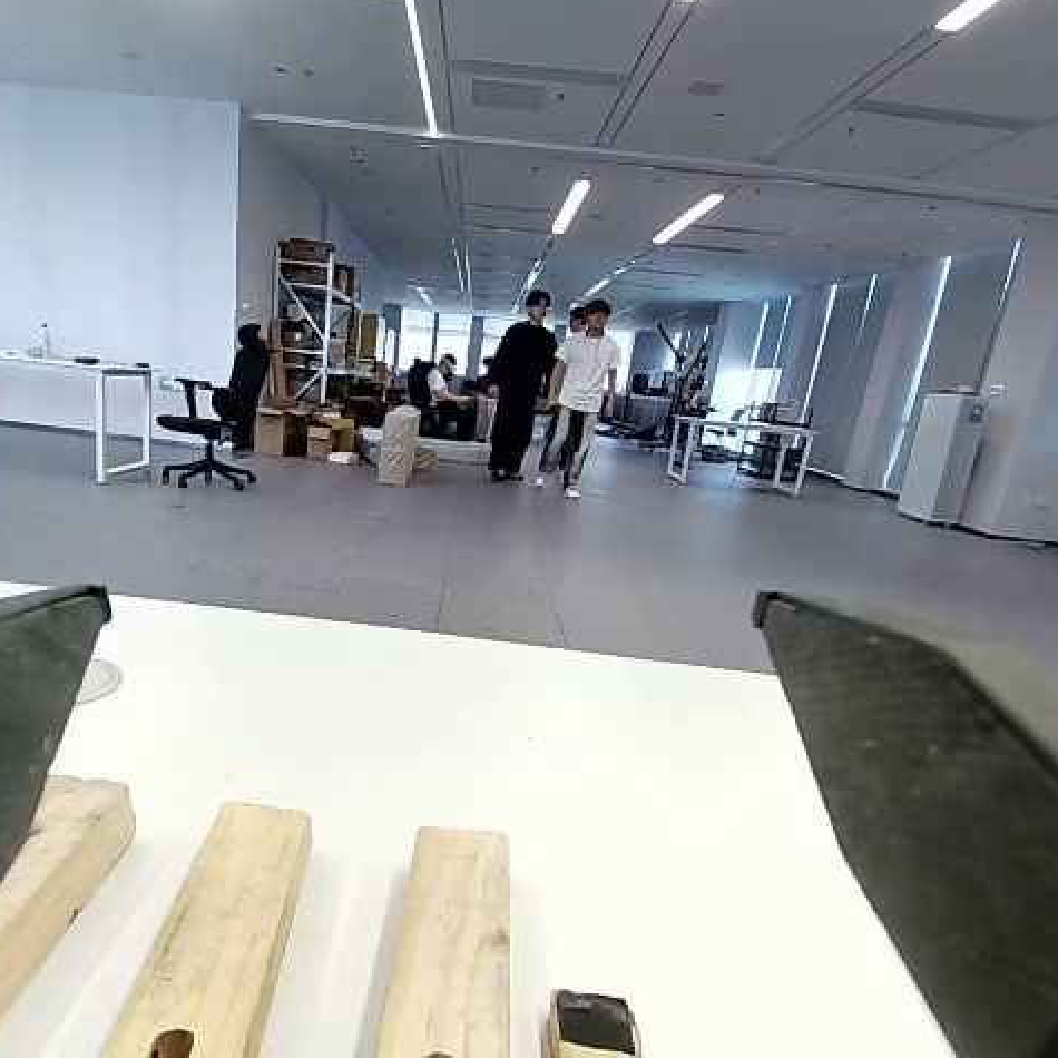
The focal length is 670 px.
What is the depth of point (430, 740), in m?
0.349
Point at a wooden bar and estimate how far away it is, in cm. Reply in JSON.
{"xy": [446, 1003], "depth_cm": 19.1}
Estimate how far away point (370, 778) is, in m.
0.312
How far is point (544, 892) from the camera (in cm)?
25.4
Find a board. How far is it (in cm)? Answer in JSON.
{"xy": [85, 823], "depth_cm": 22.9}
